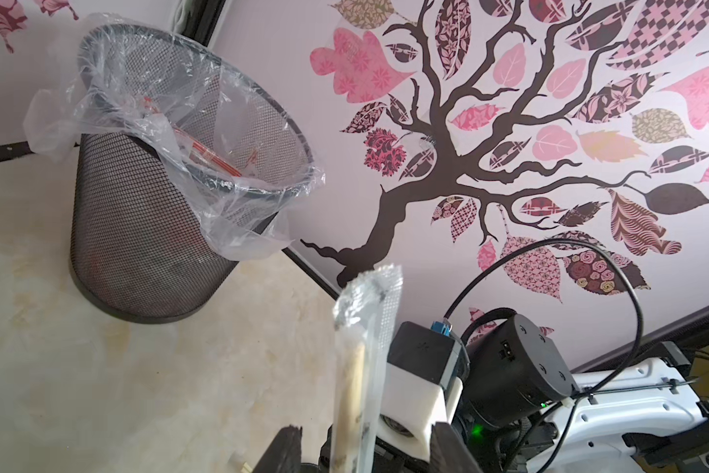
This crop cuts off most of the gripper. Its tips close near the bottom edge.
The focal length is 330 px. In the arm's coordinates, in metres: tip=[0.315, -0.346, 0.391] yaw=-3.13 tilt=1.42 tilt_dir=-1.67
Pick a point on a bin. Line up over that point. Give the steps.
Bin: pixel (133, 250)
Going straight down, the gripper lands: below the picture
Offset right in the picture ~ -0.132 m
Offset up in the picture ~ 0.245 m
Picture right, in the arm's axes = (cos(yaw), sin(yaw)) = (cos(-3.13), sin(-3.13)) = (-1.000, -0.012)
Picture up, in the arm's axes = (-sin(yaw), cos(yaw)) = (0.012, -1.000)
Move = offset right * picture right + offset up * picture up = -0.132 * (-1.000, -0.012) + 0.245 * (0.012, -1.000) = (0.135, -0.243) m
Goal = tip + move = (0.315, -0.346) + (0.135, -0.243) = (0.450, -0.589) m
Length of the move = sqrt(0.135**2 + (-0.243)**2) = 0.278 m
Lined up before moving (within 0.02 m)? 0.278 >= 0.02, so no
